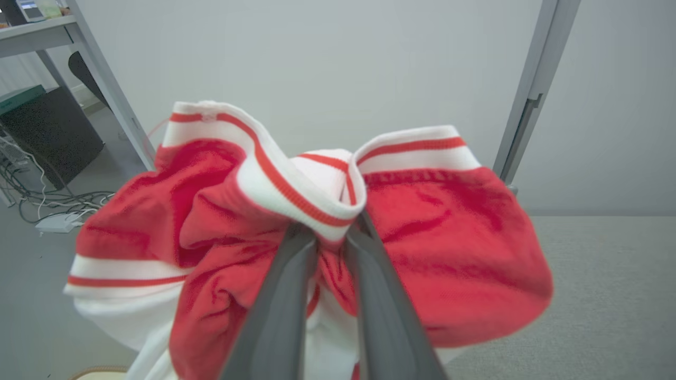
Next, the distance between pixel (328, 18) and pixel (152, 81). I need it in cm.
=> 47.8 centimeters
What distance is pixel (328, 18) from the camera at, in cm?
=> 52.2 centimeters
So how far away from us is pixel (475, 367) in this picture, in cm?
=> 29.0 centimeters
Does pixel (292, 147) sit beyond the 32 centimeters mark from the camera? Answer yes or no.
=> Yes
